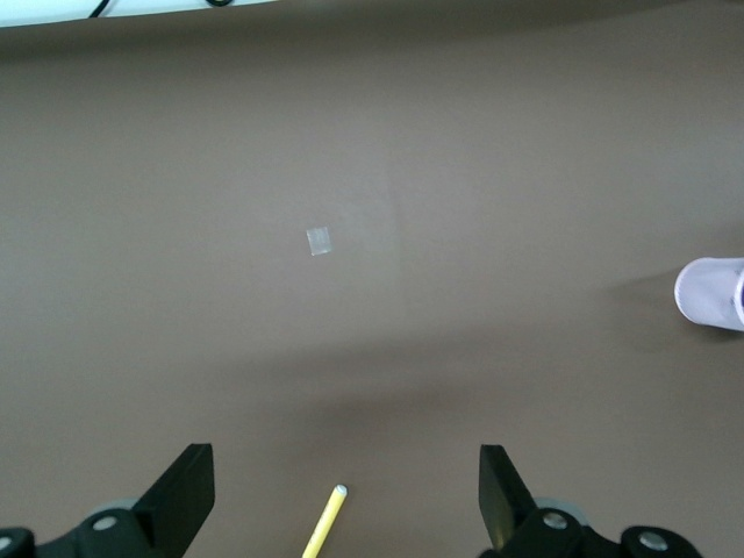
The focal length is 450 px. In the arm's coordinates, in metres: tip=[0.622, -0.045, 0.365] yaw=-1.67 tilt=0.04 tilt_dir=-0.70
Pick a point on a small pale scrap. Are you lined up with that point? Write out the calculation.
Small pale scrap: pixel (319, 237)
Spot straight below the gripper: (361, 318)
Gap right in the picture ≈ -0.048 m
Gap up in the picture ≈ 0.096 m
Picture right, in the arm's axes = (cos(yaw), sin(yaw)) = (cos(-1.67), sin(-1.67)) = (-0.099, -0.995)
Picture up, in the arm's axes = (-sin(yaw), cos(yaw)) = (0.995, -0.099)
Move = gap right * picture right + gap up * picture up = -0.048 * (-0.099, -0.995) + 0.096 * (0.995, -0.099) = (0.100, 0.038) m
New position = tip + move = (0.622, -0.045) + (0.100, 0.038) = (0.722, -0.007) m
Length of the move = sqrt(0.100^2 + 0.038^2) = 0.107 m
Lined up (within 0.02 m)? 0.107 >= 0.02, so no
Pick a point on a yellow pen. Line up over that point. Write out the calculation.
Yellow pen: pixel (337, 499)
Spot straight below the gripper: (361, 318)
Gap right in the picture ≈ -0.033 m
Gap up in the picture ≈ -0.215 m
Picture right, in the arm's axes = (cos(yaw), sin(yaw)) = (cos(-1.67), sin(-1.67)) = (-0.099, -0.995)
Picture up, in the arm's axes = (-sin(yaw), cos(yaw)) = (0.995, -0.099)
Move = gap right * picture right + gap up * picture up = -0.033 * (-0.099, -0.995) + (-0.215) * (0.995, -0.099) = (-0.211, 0.054) m
New position = tip + move = (0.622, -0.045) + (-0.211, 0.054) = (0.411, 0.009) m
Length of the move = sqrt((-0.211)^2 + 0.054^2) = 0.218 m
Already lined up (within 0.02 m)? 0.218 >= 0.02, so no
